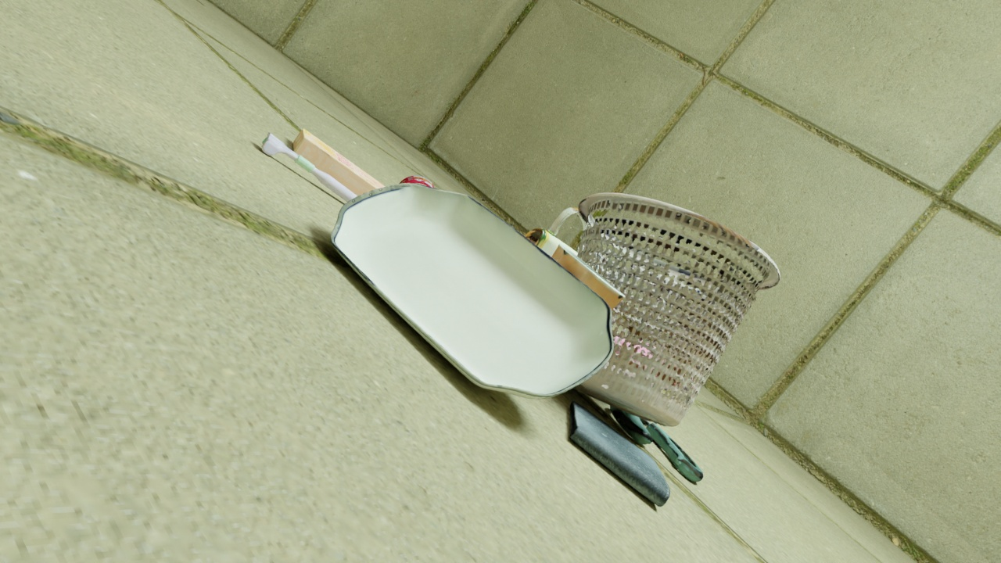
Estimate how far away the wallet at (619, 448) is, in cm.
65.2
